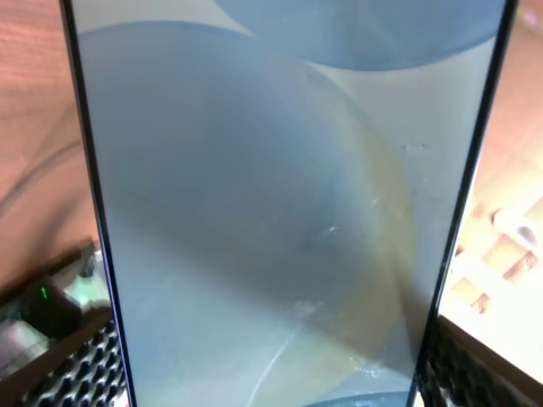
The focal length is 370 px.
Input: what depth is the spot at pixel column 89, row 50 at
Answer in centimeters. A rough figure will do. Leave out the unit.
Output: 6
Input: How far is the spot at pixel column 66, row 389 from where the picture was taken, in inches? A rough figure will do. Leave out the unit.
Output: 3
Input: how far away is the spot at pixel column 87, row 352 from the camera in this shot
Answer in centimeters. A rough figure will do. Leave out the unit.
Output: 7
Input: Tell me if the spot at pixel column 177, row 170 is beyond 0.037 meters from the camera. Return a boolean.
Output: True
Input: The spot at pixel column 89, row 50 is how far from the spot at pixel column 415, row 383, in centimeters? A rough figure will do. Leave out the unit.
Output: 10
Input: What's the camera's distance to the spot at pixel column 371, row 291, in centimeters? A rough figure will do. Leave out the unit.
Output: 8
